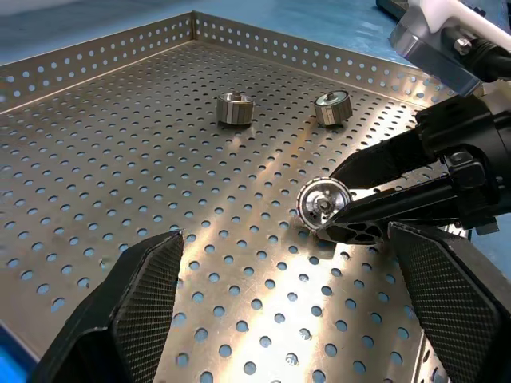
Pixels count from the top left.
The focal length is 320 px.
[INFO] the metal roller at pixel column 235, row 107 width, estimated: 3.3cm
